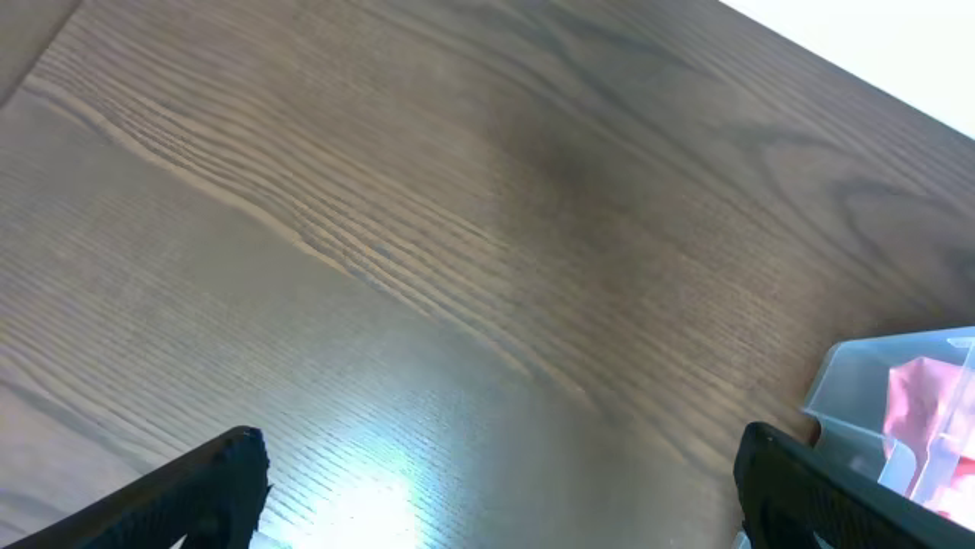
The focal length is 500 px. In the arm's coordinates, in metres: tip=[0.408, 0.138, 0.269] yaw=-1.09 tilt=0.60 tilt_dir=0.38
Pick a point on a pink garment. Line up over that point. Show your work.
Pink garment: pixel (922, 421)
Where the gripper would land: (461, 372)
Offset right in the picture ≈ 0.297 m
Offset up in the picture ≈ -0.025 m
Picture right, in the arm's axes = (cos(yaw), sin(yaw)) = (cos(-1.09), sin(-1.09)) = (0.462, -0.887)
Picture up, in the arm's axes = (-sin(yaw), cos(yaw)) = (0.887, 0.462)
Move = offset right × picture right + offset up × picture up = 0.297 × (0.462, -0.887) + (-0.025) × (0.887, 0.462) = (0.115, -0.275) m
Target = tip + move = (0.408, 0.138) + (0.115, -0.275) = (0.523, -0.137) m
Distance to move = √(0.115² + (-0.275)²) = 0.298 m
Lined up already (within 0.02 m)? 0.298 ≥ 0.02, so no
